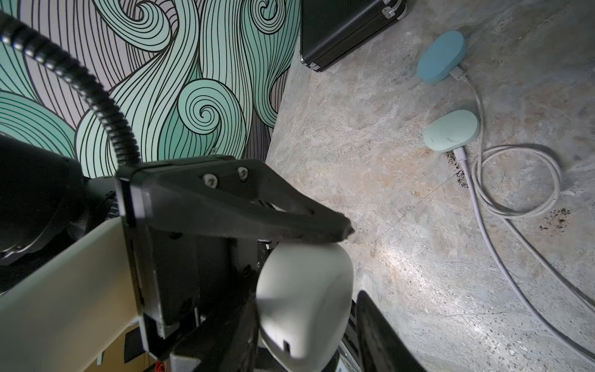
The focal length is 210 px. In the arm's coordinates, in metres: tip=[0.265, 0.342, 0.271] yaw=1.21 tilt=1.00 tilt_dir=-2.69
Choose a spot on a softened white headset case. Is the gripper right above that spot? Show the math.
Softened white headset case: at (302, 290)
Where the gripper would land: (461, 249)
Error right in the picture ≈ 0.014 m (measured in the arm's xy plane; from this camera angle, the point appears left of the landing spot)
Error up in the picture ≈ 0.011 m (measured in the arm's xy plane; from this camera angle, the point appears below the landing spot)
Picture right, in the arm's axes = (cos(yaw), sin(yaw)) = (cos(1.21), sin(1.21)) = (0.353, 0.936)
Picture up, in the arm's axes = (-sin(yaw), cos(yaw)) = (-0.936, 0.353)
Move = error right × picture right + error up × picture up = 0.014 × (0.353, 0.936) + 0.011 × (-0.936, 0.353) = (-0.005, 0.017) m
New position = tip + move = (0.265, 0.342) + (-0.005, 0.017) = (0.260, 0.359) m
Length of the move = √((-0.005)² + 0.017²) = 0.018 m
Lined up (within 0.02 m)? 0.018 < 0.02, so yes
